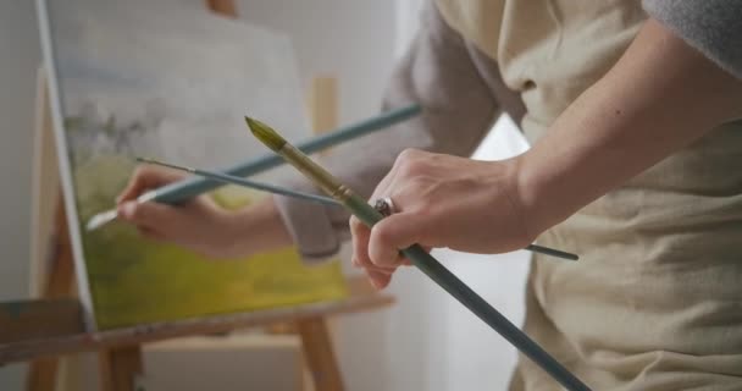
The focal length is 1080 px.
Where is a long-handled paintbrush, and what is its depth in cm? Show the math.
Position in the image: (302, 194)
Edges: (137, 158), (576, 257)
Apparent span = √((576 − 137)² + (257 − 158)²) = 450 px
True span ≈ 28.0 cm
Distance from the camera = focal length × true span ÷ apparent span = 1080 × 28.0 ÷ 450 = 67.2 cm
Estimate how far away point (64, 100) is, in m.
0.953
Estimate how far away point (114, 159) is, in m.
0.988
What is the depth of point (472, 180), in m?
0.609
